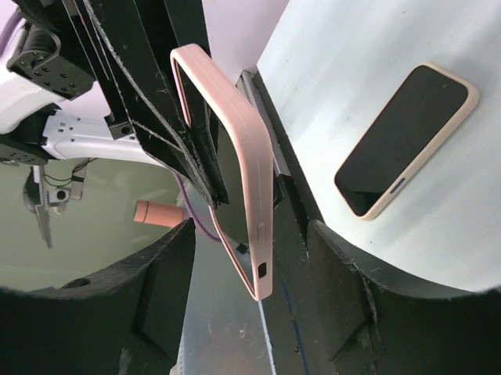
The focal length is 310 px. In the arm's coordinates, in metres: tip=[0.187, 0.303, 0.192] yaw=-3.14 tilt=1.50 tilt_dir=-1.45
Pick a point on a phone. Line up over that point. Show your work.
Phone: at (434, 101)
Spot straight below the gripper: (456, 273)
Gap right in the image ≈ 0.039 m (as if seen from straight overhead; perspective puts the point's pixel left of the landing spot)
Gap up in the image ≈ 0.137 m
Image right, in the arm's axes = (cos(yaw), sin(yaw)) = (cos(-3.14), sin(-3.14)) = (-1.000, -0.002)
Image up, in the arm's axes = (-sin(yaw), cos(yaw)) = (0.002, -1.000)
Move = gap right · image right + gap up · image up = 0.039 · (-1.000, -0.002) + 0.137 · (0.002, -1.000) = (-0.039, -0.137) m
Goal = tip + move = (0.187, 0.303) + (-0.039, -0.137) = (0.148, 0.166) m
Length of the move = √((-0.039)² + (-0.137)²) = 0.142 m
Lined up before moving (within 0.02 m)? 0.142 ≥ 0.02, so no
